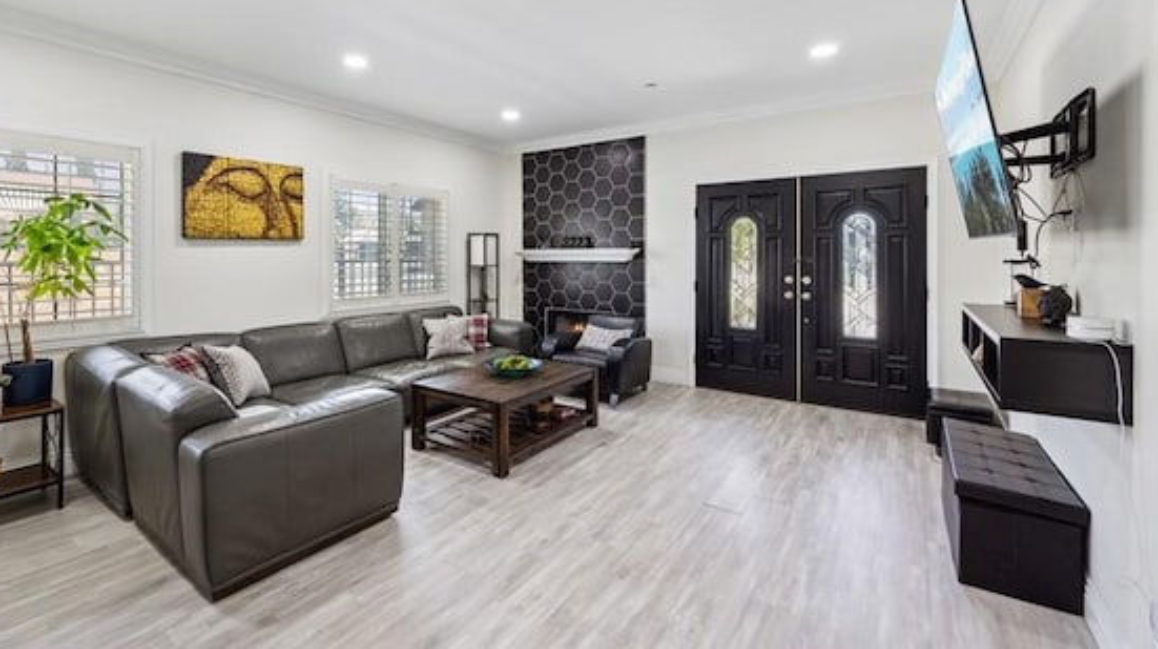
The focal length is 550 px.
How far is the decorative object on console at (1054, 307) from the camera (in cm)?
202.3
